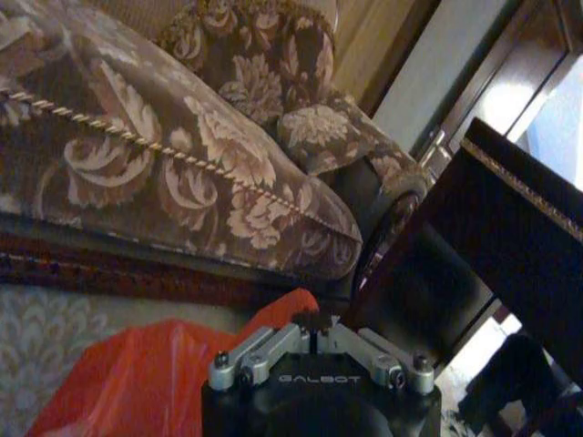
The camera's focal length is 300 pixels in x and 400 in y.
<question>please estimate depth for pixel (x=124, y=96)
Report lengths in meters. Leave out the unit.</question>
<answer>0.544</answer>
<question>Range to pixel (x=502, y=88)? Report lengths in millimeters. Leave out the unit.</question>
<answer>2284</answer>
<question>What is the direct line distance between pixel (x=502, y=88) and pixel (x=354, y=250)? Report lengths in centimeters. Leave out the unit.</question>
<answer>198.7</answer>
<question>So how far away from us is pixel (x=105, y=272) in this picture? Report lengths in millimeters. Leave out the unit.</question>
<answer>707</answer>
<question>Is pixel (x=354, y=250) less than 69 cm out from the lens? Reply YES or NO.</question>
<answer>NO</answer>
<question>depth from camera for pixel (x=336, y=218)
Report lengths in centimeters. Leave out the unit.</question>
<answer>103.3</answer>
